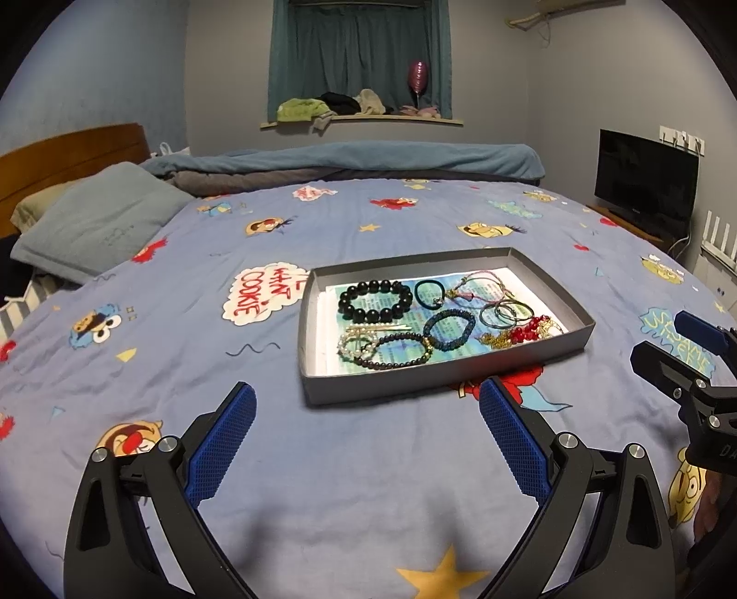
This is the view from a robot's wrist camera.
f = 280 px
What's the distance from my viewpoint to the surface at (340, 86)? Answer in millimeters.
Roughly 2094 millimeters.

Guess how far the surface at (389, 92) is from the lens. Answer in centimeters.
I'd estimate 220.7 centimeters.

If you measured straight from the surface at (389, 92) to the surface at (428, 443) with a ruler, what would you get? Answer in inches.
That's roughly 116.7 inches.

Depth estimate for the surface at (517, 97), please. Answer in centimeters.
It's roughly 172.2 centimeters from the lens.

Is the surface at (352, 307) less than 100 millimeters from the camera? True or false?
False.

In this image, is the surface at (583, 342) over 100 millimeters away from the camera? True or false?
True.

